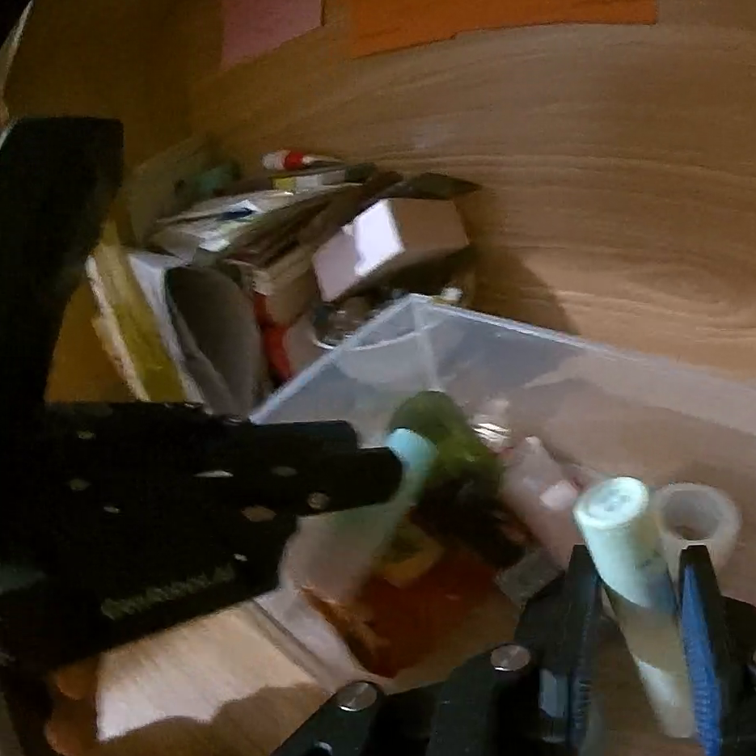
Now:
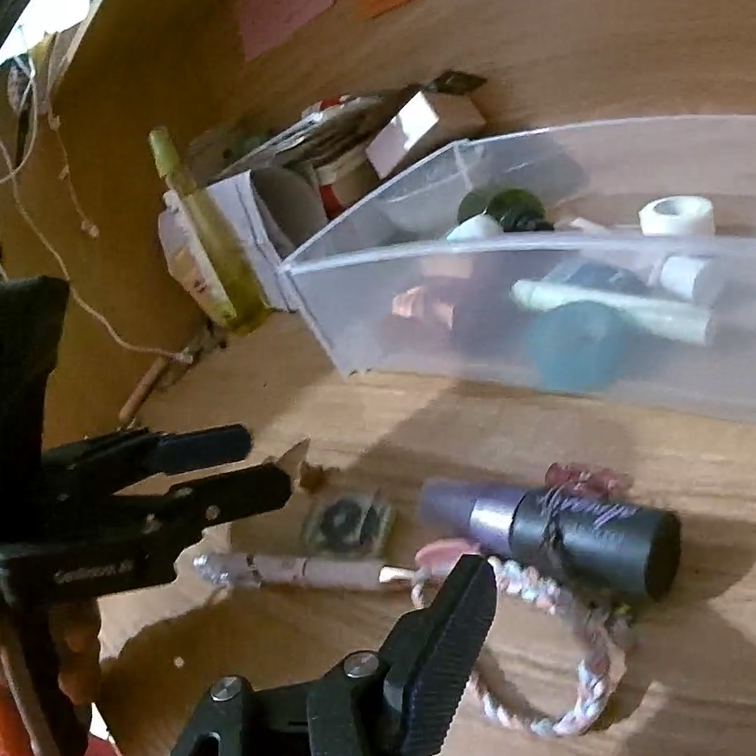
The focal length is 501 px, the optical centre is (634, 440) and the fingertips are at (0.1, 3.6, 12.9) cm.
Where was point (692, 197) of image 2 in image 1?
[716, 495]
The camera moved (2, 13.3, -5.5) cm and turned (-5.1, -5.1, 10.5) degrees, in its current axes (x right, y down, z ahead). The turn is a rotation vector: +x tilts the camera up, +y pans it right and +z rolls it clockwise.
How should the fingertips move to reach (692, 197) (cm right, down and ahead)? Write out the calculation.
Same point in image 1: (716, 495)
Lens distortion: too large to triangulate
Depth by eye ≈ 27.1 cm
Right of the camera ≈ 3.5 cm
Down from the camera ≈ -14.4 cm
Offset = (right, down, depth) − fingertips = (3.5, -14.4, 27.1) − (0.1, 3.6, 12.9) = (3.4, -18.0, 14.2) cm
Between the fingers? no
